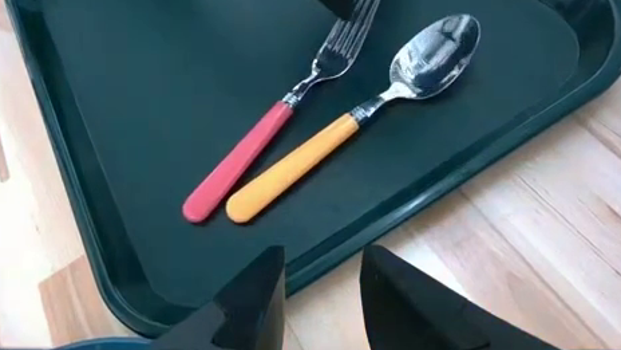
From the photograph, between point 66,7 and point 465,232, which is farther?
point 66,7

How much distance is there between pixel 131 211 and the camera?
28.3 cm

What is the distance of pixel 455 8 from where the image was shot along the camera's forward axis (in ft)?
0.995

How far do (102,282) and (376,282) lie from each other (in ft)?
0.683

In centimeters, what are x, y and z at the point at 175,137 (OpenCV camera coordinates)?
(-9.7, -2.7, 30.4)

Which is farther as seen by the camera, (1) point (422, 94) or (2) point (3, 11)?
(2) point (3, 11)

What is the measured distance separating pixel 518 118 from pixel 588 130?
3.6cm

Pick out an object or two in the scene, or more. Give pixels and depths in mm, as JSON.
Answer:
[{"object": "spoon", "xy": [378, 101], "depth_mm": 277}, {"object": "fork", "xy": [277, 122], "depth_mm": 285}, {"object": "tray", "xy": [118, 107], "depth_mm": 328}]

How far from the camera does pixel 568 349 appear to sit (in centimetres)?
20.4

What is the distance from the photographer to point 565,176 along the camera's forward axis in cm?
24.0

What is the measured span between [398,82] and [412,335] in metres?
0.225

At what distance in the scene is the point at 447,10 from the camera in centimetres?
30.5

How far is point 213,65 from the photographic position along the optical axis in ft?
1.075

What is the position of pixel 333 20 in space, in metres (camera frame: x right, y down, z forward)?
(0.017, -0.113, 0.322)

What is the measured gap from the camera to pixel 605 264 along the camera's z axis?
8.55 inches

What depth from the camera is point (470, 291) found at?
0.731ft

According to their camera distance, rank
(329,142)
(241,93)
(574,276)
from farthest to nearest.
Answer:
1. (241,93)
2. (329,142)
3. (574,276)

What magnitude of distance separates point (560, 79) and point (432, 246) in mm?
127
